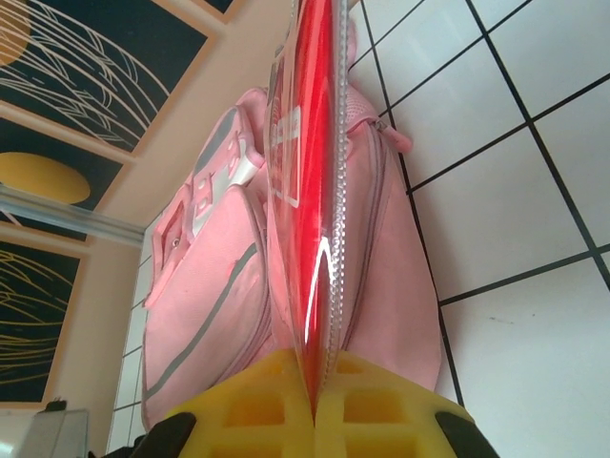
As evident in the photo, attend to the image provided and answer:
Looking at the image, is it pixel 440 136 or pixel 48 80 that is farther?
pixel 48 80

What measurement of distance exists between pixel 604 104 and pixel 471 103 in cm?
9.2

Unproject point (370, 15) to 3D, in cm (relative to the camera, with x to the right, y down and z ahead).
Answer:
(7.7, -25.6, 44.1)

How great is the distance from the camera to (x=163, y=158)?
758mm

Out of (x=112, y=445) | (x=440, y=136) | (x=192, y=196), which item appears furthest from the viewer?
(x=112, y=445)

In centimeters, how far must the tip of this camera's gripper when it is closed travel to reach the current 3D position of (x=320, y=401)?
2.7

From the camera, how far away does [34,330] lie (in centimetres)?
75.5

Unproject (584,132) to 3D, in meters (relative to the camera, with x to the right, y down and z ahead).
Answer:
(0.172, -0.062, 0.229)

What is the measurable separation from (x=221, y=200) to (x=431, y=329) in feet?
0.65

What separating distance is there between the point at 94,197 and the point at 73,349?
33.4 cm

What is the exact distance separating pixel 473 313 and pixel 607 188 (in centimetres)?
10.6

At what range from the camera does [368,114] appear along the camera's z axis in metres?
0.32

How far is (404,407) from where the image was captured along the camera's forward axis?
0.212ft

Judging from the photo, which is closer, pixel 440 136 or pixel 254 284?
pixel 254 284

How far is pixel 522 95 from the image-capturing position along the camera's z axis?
0.873 ft

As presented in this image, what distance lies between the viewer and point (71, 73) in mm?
584

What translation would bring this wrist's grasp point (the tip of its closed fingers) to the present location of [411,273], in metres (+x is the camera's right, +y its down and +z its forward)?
(0.069, -0.008, 0.157)

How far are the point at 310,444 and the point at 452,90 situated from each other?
1.074 feet

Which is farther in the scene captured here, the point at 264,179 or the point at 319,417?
the point at 264,179

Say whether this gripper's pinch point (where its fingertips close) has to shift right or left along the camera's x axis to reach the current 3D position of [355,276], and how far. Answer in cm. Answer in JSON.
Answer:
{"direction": "right", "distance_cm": 3.0}

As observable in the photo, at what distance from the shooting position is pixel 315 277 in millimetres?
71

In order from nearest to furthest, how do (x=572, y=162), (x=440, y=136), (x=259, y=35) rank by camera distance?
(x=572, y=162) < (x=440, y=136) < (x=259, y=35)

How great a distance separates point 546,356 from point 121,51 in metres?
0.64

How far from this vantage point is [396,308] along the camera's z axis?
23.7cm

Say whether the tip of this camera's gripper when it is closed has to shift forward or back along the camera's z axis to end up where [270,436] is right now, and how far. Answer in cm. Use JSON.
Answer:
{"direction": "back", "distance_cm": 3.5}

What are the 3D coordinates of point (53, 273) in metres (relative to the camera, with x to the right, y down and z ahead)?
(-0.552, 0.089, 0.820)

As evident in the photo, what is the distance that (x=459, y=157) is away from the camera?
29.2 centimetres
